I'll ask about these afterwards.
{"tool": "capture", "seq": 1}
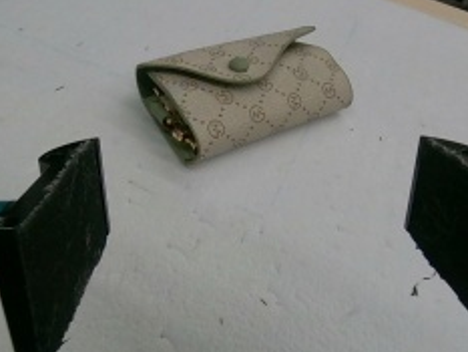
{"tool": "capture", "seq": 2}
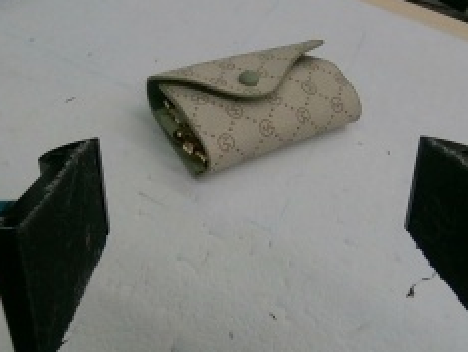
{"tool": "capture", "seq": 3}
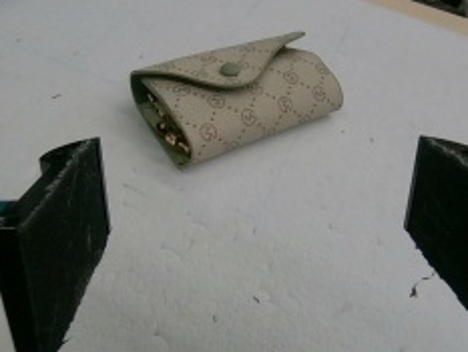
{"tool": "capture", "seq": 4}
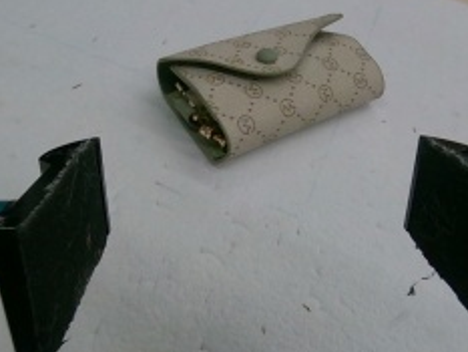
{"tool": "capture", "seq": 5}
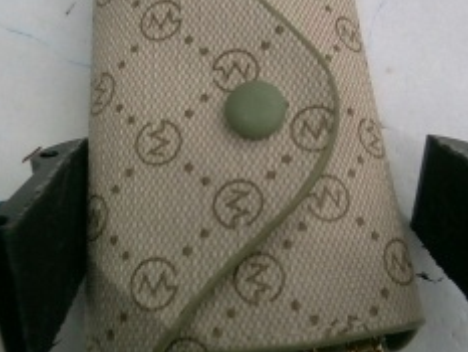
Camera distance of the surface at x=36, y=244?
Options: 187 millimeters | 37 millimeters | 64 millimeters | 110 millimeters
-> 64 millimeters
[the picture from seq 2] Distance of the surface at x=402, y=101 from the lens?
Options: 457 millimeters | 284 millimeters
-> 284 millimeters
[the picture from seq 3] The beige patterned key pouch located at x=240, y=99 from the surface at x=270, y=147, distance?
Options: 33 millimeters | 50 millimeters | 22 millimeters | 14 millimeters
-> 33 millimeters
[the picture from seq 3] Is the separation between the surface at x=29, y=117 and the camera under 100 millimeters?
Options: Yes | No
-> No
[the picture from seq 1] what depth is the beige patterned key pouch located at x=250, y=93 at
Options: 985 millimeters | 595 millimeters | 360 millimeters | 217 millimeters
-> 217 millimeters
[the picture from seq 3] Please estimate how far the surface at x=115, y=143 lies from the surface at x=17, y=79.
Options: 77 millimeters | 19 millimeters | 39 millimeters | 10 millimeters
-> 77 millimeters
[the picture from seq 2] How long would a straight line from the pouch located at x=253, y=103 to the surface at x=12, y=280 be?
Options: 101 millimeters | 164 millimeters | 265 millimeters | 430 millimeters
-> 164 millimeters
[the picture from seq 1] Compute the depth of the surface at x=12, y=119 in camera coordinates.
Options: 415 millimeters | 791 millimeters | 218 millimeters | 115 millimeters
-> 218 millimeters
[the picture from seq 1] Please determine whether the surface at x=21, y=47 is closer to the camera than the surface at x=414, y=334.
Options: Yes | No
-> No
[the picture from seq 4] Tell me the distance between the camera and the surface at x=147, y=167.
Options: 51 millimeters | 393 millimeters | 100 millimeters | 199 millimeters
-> 199 millimeters
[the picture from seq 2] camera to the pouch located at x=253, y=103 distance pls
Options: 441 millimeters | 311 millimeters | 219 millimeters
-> 219 millimeters
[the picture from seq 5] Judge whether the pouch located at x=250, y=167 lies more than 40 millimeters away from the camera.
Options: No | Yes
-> Yes
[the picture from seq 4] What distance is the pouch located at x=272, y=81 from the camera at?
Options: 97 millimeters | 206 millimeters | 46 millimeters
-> 206 millimeters
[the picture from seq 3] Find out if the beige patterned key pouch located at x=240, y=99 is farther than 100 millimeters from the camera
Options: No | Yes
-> Yes
